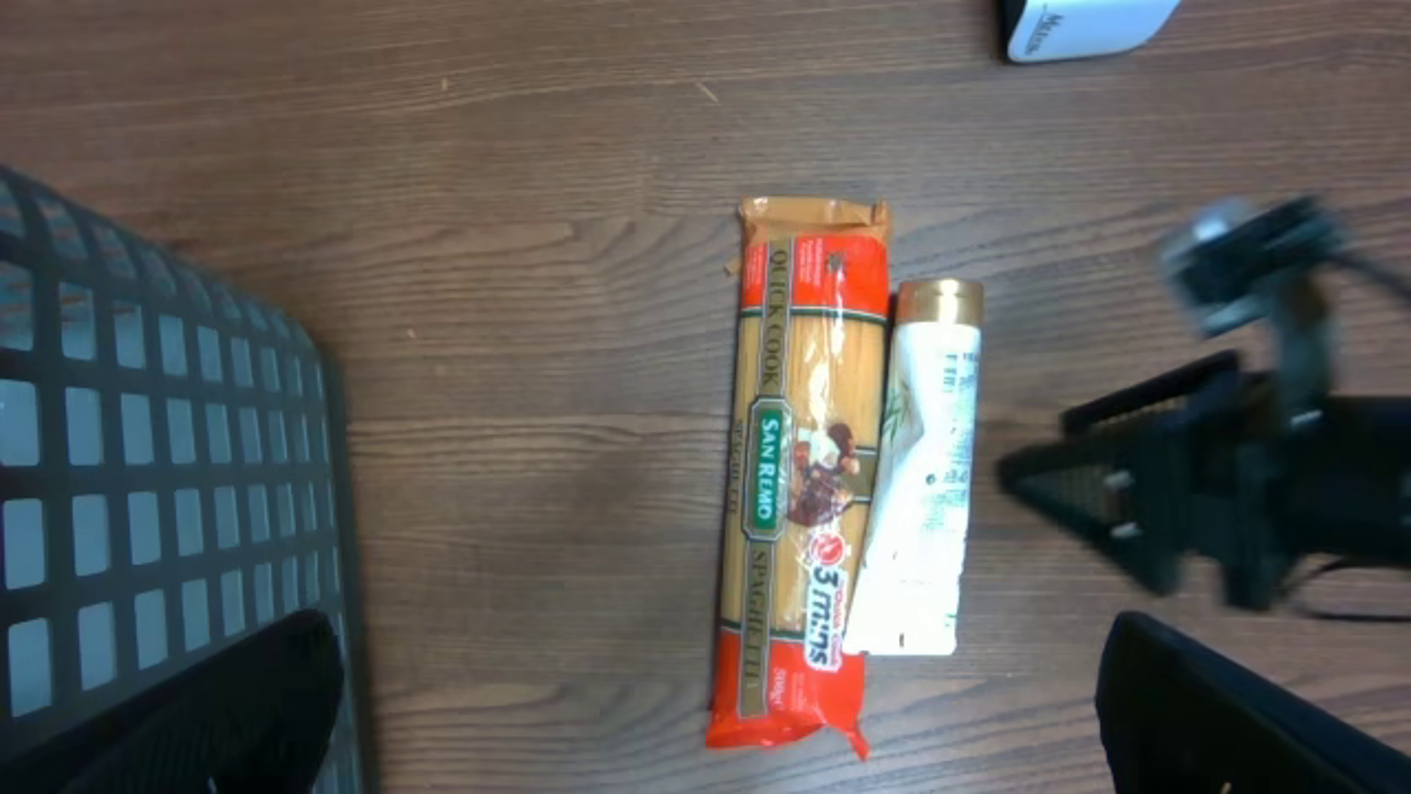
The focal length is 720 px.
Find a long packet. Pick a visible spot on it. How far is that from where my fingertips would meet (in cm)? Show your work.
Where the fingertips would meet: at (699, 653), depth ≈ 9.5 cm
Long packet: at (810, 362), depth ≈ 40.4 cm
Forward = object depth − fingertip depth = 40.4 − 9.5 = 30.9 cm
Right of the fingertips ≈ 5.9 cm
Down from the fingertips ≈ -5.4 cm
Distance = √(forward² + right² + down²) = √(30.9² + 5.9² + (-5.4)²) = 31.9 cm
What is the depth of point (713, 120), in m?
0.456
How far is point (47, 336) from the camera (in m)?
0.225
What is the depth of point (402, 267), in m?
0.460
